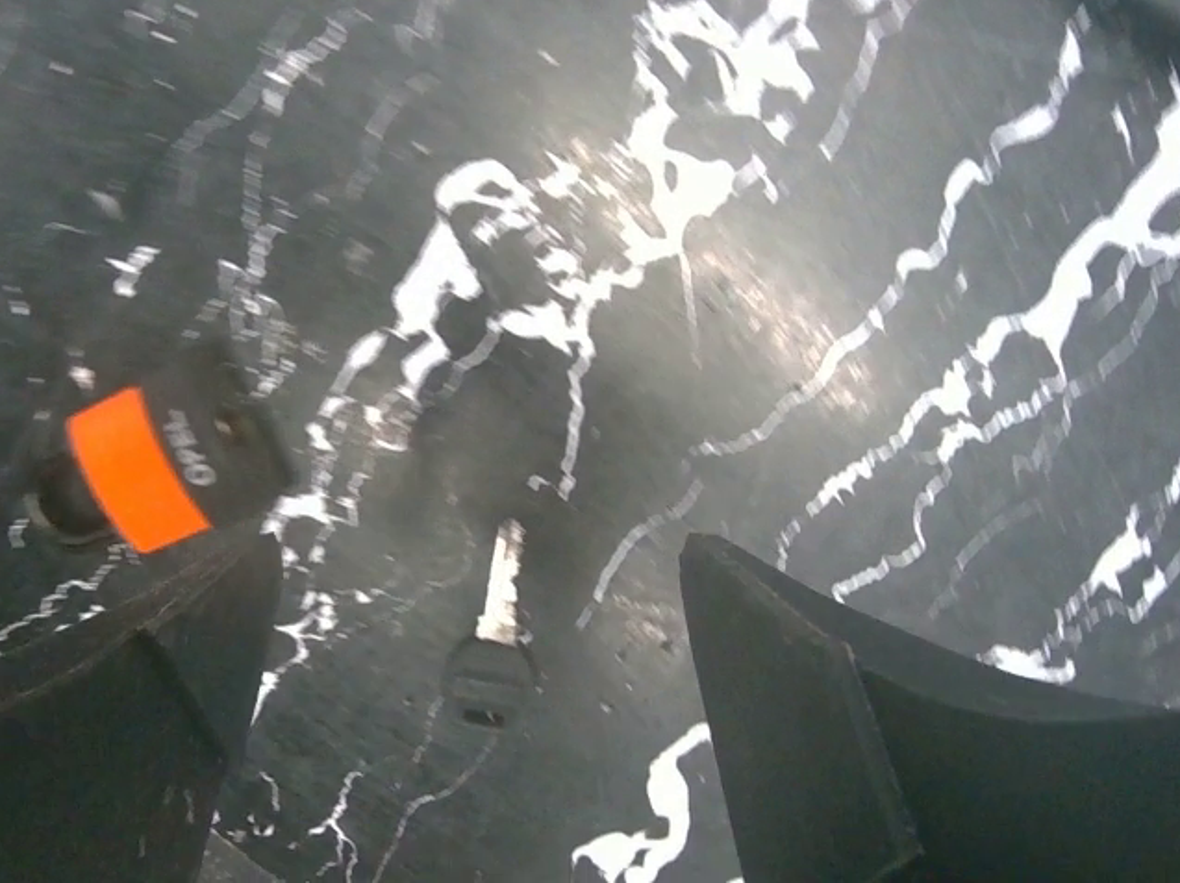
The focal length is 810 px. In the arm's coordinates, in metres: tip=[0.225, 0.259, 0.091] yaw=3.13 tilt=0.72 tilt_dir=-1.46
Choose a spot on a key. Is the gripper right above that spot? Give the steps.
Key: pixel (486, 689)
Spot straight below the gripper: (486, 467)
Offset right in the image ≈ 0.000 m
Offset up in the image ≈ -0.067 m
Image right, in the arm's axes = (cos(yaw), sin(yaw)) = (cos(3.13), sin(3.13)) = (-1.000, 0.012)
Image up, in the arm's axes = (-sin(yaw), cos(yaw)) = (-0.012, -1.000)
Move = offset right · image right + offset up · image up = 0.000 · (-1.000, 0.012) + (-0.067) · (-0.012, -1.000) = (0.001, 0.067) m
Target = tip + move = (0.225, 0.259) + (0.001, 0.067) = (0.226, 0.326) m
Distance to move = √(0.001² + 0.067²) = 0.067 m
Lined up (within 0.02 m)? 0.067 ≥ 0.02, so no
